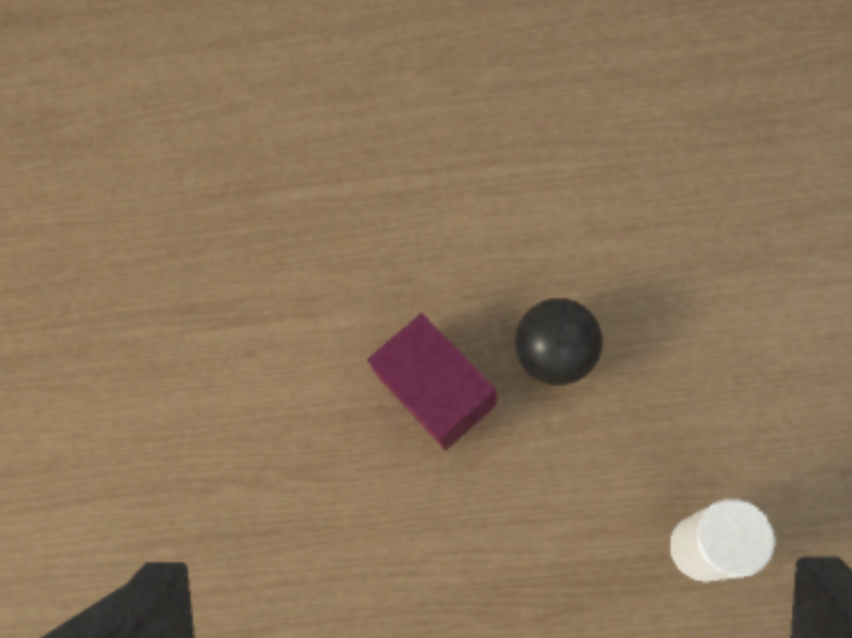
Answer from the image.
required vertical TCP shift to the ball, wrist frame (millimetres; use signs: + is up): +6
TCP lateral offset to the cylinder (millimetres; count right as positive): +87
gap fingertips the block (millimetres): 217
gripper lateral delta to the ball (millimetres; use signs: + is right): +31
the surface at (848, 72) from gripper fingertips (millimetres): 393
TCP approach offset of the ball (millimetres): 210
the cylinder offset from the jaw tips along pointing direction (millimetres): 150
